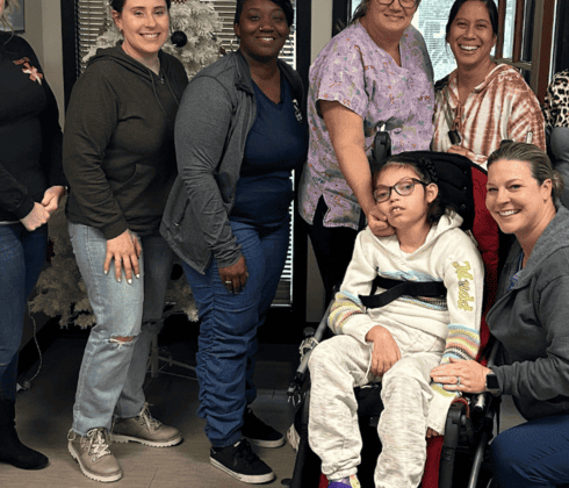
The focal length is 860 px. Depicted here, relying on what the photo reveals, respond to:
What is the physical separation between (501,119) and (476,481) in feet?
3.45

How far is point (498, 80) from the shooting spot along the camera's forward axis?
2.53 metres

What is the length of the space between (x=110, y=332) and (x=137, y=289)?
162 millimetres

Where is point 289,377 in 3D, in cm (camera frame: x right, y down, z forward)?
(2, 58, 377)

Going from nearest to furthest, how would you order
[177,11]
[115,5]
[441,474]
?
[441,474] → [115,5] → [177,11]

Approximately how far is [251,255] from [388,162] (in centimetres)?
59

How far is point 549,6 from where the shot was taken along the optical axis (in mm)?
3773

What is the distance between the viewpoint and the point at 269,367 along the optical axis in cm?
385

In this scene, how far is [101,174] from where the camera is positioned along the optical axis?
2.60 meters

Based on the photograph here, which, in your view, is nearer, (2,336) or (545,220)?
(545,220)

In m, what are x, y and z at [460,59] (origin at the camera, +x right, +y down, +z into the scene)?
(0.53, -0.56, 2.56)

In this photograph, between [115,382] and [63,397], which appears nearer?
[115,382]

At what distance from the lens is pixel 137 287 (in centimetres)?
277

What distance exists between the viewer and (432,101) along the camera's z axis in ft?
8.61

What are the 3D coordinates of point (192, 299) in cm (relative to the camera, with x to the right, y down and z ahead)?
(-36, 22, 337)

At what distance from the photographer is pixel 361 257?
2476 millimetres

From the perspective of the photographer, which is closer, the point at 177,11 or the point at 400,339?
the point at 400,339

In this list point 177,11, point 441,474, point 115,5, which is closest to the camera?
point 441,474

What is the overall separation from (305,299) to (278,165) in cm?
145

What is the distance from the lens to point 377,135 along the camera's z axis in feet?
8.05

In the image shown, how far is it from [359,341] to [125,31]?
117cm

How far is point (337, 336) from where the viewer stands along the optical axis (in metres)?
2.38

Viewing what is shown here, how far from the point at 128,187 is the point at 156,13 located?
54 cm
